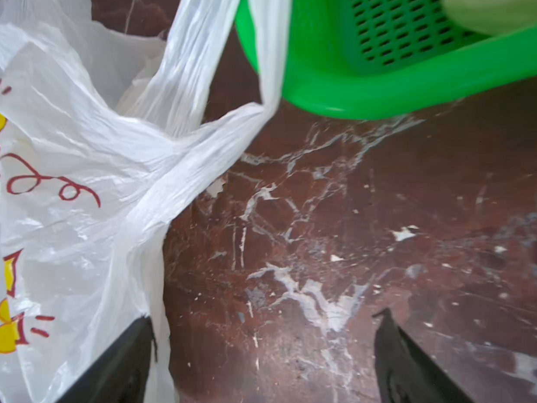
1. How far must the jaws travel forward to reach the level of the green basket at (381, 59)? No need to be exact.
15 centimeters
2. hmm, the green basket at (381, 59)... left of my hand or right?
Right
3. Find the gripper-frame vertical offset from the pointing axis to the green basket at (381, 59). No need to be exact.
6 centimeters up
